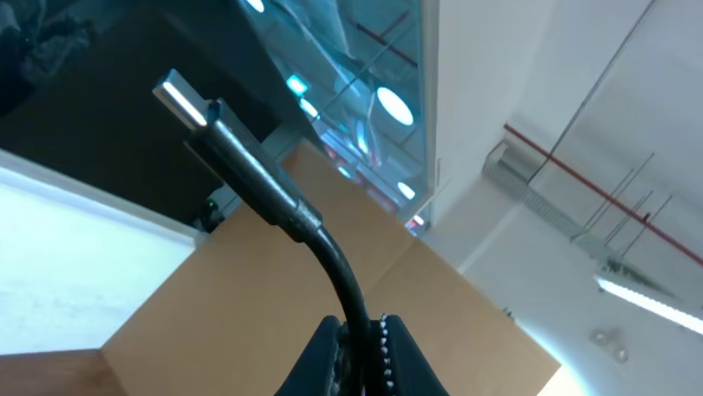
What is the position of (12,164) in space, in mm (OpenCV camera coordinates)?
(-508, -51, 588)

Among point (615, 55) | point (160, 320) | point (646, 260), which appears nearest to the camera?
point (160, 320)

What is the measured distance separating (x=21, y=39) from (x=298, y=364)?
2.261ft

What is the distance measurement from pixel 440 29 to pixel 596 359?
292.7cm

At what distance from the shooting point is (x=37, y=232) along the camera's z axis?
0.665 m

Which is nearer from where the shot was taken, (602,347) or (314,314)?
(314,314)

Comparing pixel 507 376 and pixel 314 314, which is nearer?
pixel 507 376

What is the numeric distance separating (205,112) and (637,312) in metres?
3.703

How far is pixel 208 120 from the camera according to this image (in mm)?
65

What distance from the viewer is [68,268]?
760mm

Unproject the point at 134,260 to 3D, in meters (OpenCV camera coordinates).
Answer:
(-0.494, 0.142, 0.887)

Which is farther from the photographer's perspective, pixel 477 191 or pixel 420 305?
pixel 477 191

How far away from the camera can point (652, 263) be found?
2.665 metres

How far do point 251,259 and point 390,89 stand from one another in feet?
6.830

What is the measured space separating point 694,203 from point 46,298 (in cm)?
326.0

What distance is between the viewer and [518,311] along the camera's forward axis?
3.089 meters

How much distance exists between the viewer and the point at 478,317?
0.840 meters

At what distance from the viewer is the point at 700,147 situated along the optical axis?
6.602 ft

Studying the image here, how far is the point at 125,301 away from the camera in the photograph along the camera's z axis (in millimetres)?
958

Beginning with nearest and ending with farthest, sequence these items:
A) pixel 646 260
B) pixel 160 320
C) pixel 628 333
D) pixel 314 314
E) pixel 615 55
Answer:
pixel 314 314 < pixel 160 320 < pixel 615 55 < pixel 646 260 < pixel 628 333

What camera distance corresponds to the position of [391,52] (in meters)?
2.502

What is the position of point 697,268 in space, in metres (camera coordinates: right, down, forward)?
(2.348, 0.478, 2.507)

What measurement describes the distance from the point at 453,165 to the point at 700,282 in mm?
1868
